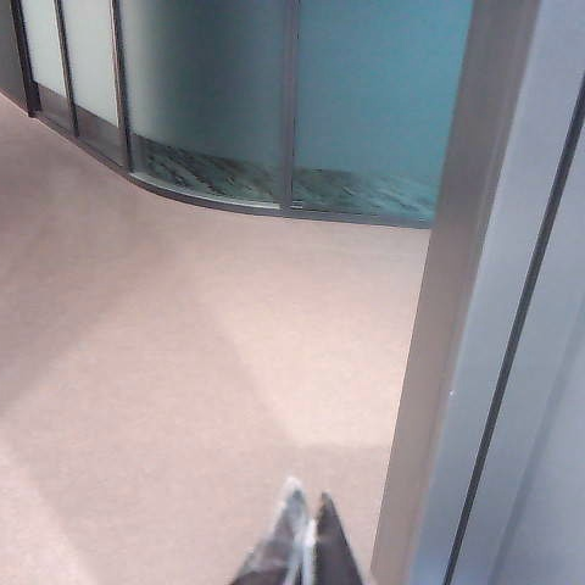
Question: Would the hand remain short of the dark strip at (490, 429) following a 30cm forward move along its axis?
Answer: No

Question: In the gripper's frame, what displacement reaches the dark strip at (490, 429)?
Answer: Right by 7.7cm, down by 12.7cm, forward by 16.0cm

